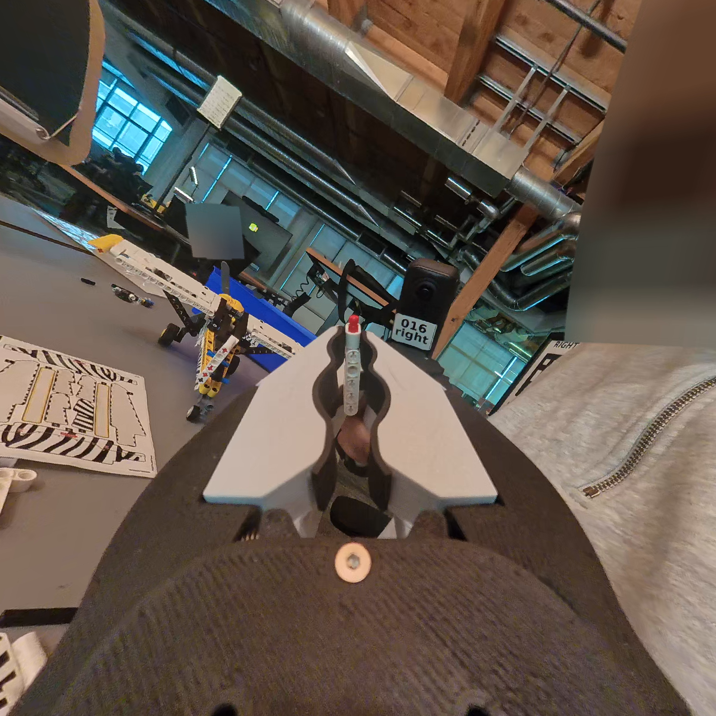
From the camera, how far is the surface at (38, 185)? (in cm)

378.2 cm

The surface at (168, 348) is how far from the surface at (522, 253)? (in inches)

129.5 in

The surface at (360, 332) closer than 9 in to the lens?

Yes

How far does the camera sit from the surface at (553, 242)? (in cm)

254.0 cm

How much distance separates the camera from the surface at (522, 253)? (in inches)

115.1 in

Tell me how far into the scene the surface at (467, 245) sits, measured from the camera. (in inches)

162.3 in

